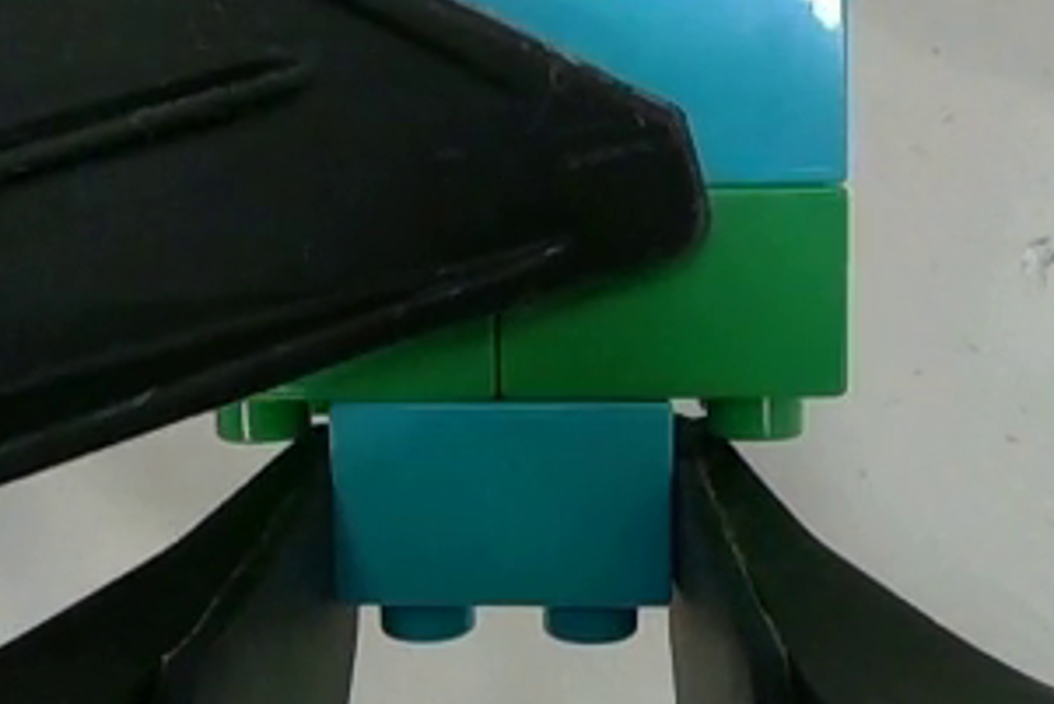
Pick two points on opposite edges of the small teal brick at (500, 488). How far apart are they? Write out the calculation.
Actual size ≈ 1.9 cm
Opposite edges: (500, 404), (500, 604)
Size in the image = 604 - 404 = 200 px
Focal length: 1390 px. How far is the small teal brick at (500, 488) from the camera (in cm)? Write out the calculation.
Distance = focal length × actual size / size in the image = 1390 × 1.9 / 200 = 13.2 cm
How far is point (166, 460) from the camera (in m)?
0.274
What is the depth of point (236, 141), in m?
0.115
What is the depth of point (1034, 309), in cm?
21.0
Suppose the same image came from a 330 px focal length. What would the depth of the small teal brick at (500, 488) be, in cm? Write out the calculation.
Distance = focal length × actual size / size in the image = 330 × 1.9 / 200 = 3.1 cm
